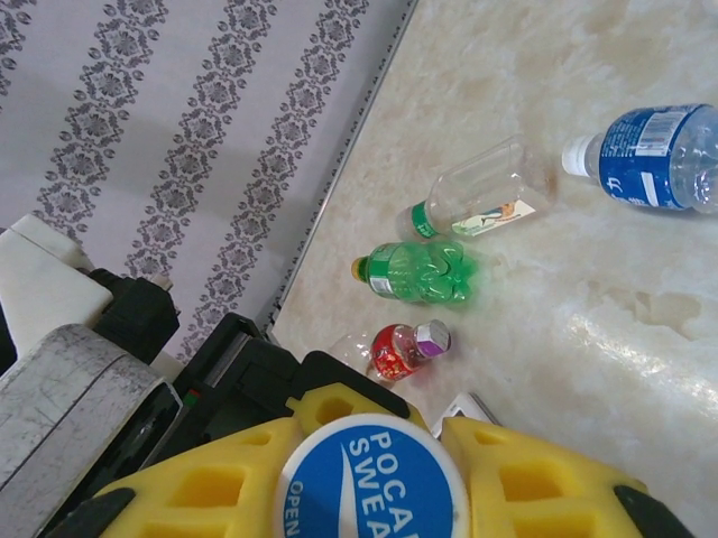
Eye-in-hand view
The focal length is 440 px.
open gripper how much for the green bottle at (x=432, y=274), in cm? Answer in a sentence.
For the green bottle at (x=432, y=274), the width is 5.9 cm.
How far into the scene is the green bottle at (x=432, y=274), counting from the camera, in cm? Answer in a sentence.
Measured from the camera, the green bottle at (x=432, y=274) is 41.2 cm away.
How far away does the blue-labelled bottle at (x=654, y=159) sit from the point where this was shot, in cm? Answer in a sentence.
Seen from the camera, the blue-labelled bottle at (x=654, y=159) lies at a depth of 26.4 cm.
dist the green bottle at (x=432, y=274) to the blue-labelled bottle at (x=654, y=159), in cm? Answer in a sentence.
A string stretched from the green bottle at (x=432, y=274) to the blue-labelled bottle at (x=654, y=159) would measure 19.7 cm.
